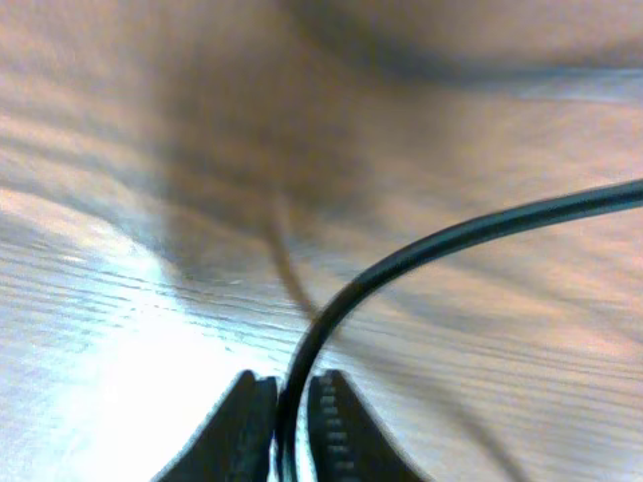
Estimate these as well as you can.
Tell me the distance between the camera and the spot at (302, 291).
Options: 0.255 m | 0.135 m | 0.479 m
0.135 m
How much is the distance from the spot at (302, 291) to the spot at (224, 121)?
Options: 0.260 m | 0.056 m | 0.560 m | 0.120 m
0.056 m
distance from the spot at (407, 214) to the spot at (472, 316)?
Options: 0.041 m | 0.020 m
0.041 m
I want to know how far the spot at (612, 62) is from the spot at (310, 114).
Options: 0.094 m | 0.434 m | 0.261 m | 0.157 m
0.094 m
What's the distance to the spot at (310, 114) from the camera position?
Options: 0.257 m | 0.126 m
0.126 m
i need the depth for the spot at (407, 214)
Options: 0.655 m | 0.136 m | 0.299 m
0.136 m
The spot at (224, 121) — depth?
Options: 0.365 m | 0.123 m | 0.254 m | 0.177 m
0.123 m
